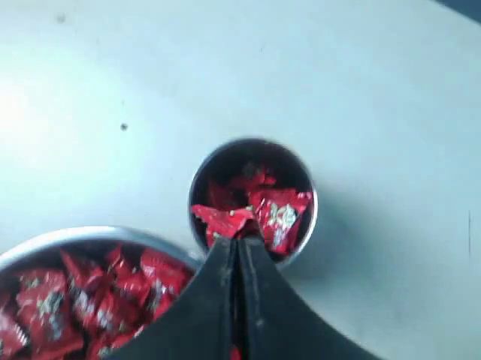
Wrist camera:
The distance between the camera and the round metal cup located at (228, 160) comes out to 0.199 meters.
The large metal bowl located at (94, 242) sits 0.233 meters from the camera.
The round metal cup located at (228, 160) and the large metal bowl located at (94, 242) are 0.105 meters apart.
